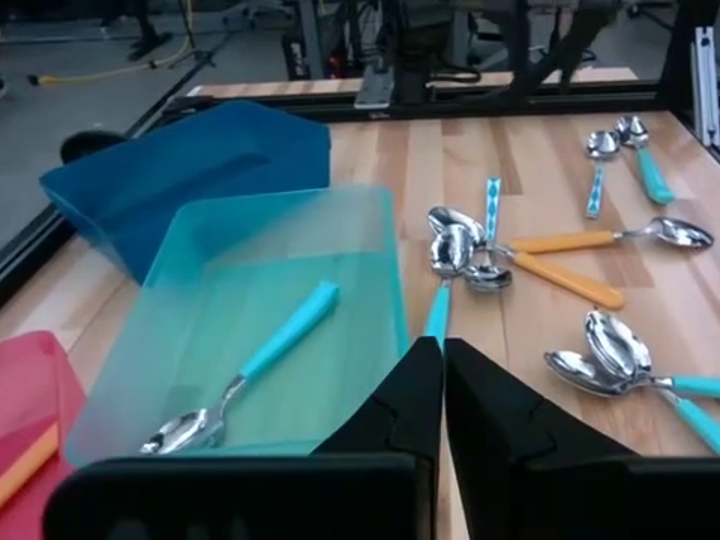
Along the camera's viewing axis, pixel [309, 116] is 0.718m out.
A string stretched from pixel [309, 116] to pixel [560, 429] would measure 0.707m.
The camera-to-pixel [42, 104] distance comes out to 3.440m.
